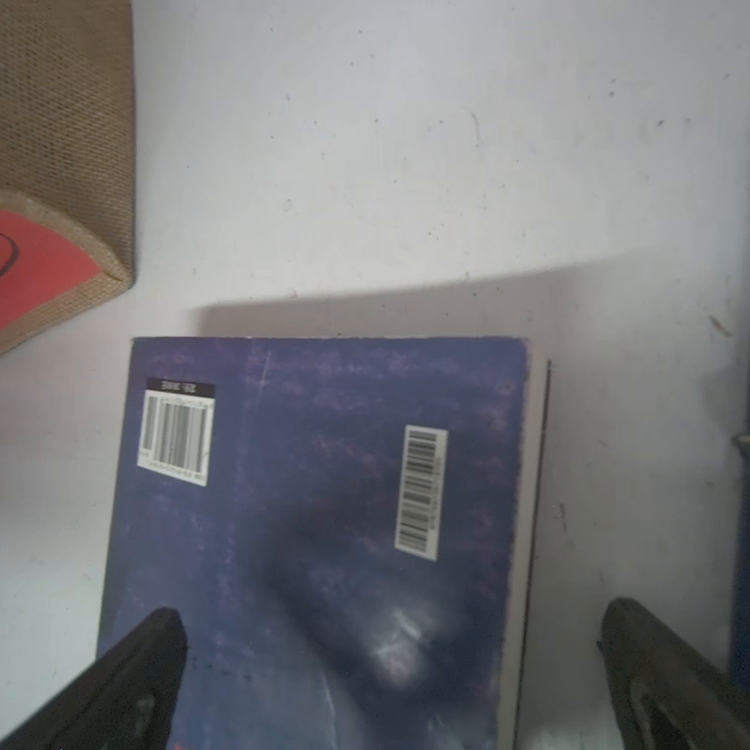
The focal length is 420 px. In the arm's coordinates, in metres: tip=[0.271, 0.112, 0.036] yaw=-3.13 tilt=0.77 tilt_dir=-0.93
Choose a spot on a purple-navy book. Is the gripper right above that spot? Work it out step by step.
Purple-navy book: at (322, 520)
Going straight down, the gripper lands at: (363, 628)
Gap right in the image ≈ -0.008 m
Gap up in the image ≈ 0.023 m
Image right, in the arm's axes = (cos(yaw), sin(yaw)) = (cos(-3.13), sin(-3.13)) = (-1.000, -0.012)
Image up, in the arm's axes = (-sin(yaw), cos(yaw)) = (0.012, -1.000)
Move = gap right × image right + gap up × image up = -0.008 × (-1.000, -0.012) + 0.023 × (0.012, -1.000) = (0.008, -0.023) m
Goal = tip + move = (0.271, 0.112) + (0.008, -0.023) = (0.279, 0.089) m
Length of the move = √(0.008² + (-0.023)²) = 0.024 m
Lined up (within 0.02 m)? 0.024 ≥ 0.02, so no
